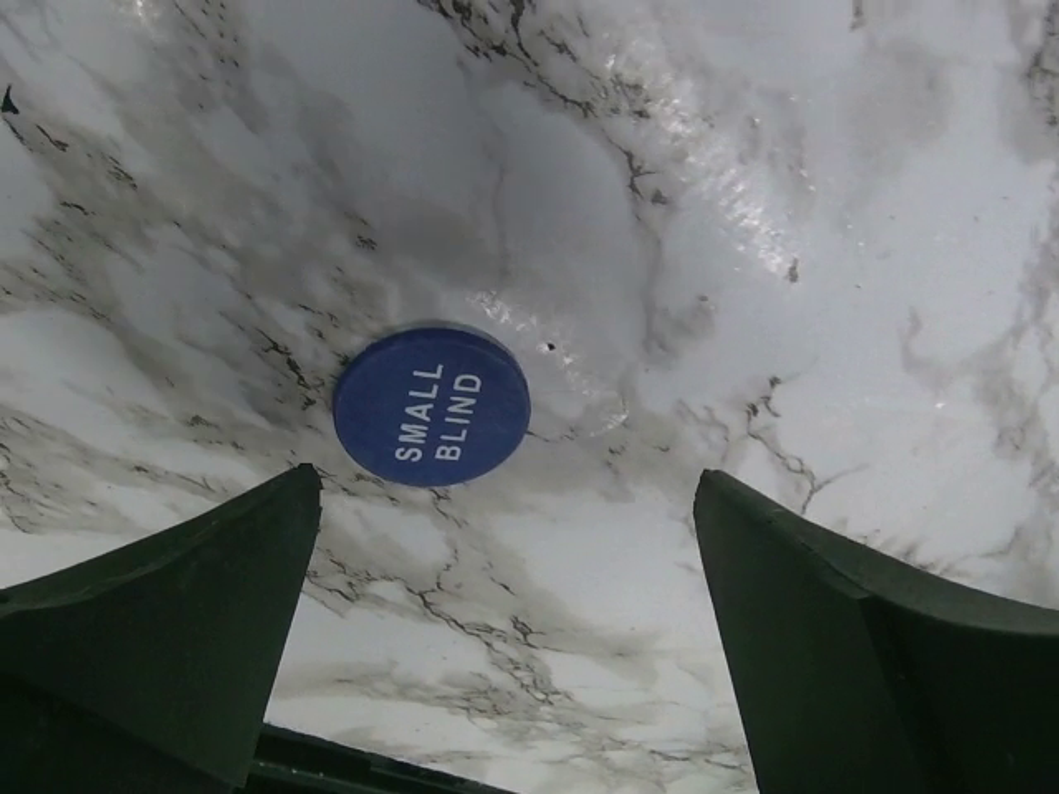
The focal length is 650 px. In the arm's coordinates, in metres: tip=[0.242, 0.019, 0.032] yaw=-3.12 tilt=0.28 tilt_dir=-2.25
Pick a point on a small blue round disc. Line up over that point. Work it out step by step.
Small blue round disc: pixel (432, 404)
Spot straight below the gripper: (494, 430)
Gap right in the image: about -0.015 m
Gap up in the image: about 0.011 m
Image right, in the arm's axes = (cos(yaw), sin(yaw)) = (cos(-3.12), sin(-3.12)) = (-1.000, -0.022)
Image up, in the arm's axes = (-sin(yaw), cos(yaw)) = (0.022, -1.000)
Move = gap right * image right + gap up * image up = -0.015 * (-1.000, -0.022) + 0.011 * (0.022, -1.000) = (0.015, -0.011) m
Goal = tip + move = (0.242, 0.019) + (0.015, -0.011) = (0.257, 0.008) m
Length of the move = sqrt(0.015^2 + (-0.011)^2) = 0.019 m
Already lined up (within 0.02 m)? 0.019 < 0.02, so yes
